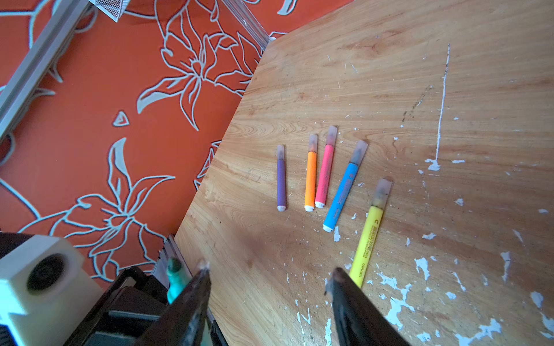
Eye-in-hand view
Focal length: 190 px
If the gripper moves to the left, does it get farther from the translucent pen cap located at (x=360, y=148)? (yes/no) yes
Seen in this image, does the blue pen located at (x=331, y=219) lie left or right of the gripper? right
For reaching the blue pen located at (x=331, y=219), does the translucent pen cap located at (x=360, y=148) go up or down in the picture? down
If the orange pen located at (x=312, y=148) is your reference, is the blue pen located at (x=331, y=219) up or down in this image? down
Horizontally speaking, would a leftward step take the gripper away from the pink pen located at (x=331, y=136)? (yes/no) yes
